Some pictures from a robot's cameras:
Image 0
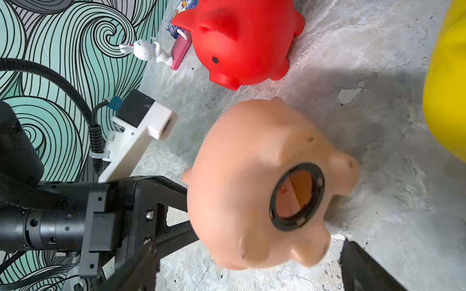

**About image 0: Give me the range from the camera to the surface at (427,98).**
0.101 meters

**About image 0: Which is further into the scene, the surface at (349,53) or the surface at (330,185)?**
the surface at (349,53)

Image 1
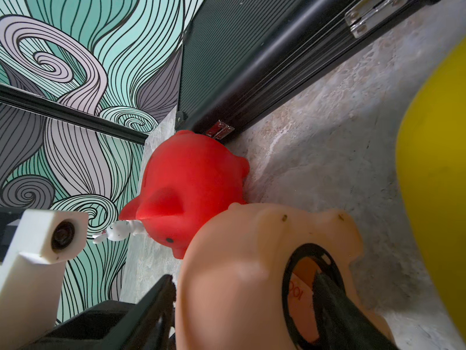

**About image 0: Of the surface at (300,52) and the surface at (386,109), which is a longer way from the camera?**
the surface at (300,52)

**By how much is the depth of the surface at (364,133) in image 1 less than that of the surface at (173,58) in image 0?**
0.305 meters

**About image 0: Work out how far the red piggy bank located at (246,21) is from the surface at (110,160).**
0.172 meters

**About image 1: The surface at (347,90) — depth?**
0.158 meters

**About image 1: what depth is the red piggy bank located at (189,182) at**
0.171 meters

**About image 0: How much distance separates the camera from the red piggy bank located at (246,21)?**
0.187 meters

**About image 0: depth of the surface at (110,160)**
0.211 meters

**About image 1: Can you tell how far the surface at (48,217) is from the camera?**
0.126 meters

